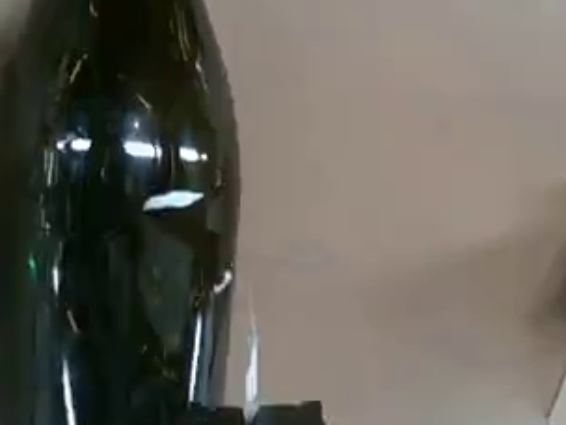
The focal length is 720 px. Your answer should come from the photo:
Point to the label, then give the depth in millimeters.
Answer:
(248,353), 357 millimeters

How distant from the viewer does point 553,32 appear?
384 mm

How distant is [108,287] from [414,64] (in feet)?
0.64

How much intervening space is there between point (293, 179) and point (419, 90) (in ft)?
0.26

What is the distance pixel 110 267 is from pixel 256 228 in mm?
123

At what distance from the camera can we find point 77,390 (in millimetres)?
229

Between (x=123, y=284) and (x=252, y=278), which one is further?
(x=252, y=278)

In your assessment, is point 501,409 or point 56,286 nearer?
point 56,286

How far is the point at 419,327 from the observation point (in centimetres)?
41.3

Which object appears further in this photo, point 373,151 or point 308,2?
point 373,151

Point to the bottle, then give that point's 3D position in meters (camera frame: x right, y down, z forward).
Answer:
[121,187], at (-0.048, -0.007, 0.215)

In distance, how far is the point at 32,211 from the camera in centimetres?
21.8

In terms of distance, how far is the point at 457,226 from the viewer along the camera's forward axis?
1.311 ft

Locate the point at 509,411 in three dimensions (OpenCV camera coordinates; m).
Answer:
(0.154, 0.135, 0.486)

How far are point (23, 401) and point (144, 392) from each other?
0.04 metres

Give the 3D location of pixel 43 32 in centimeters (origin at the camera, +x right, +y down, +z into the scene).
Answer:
(-7.1, -5.4, 21.6)

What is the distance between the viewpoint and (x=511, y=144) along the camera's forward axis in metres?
0.40

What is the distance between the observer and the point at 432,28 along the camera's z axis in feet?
1.13

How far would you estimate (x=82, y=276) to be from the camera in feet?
0.72
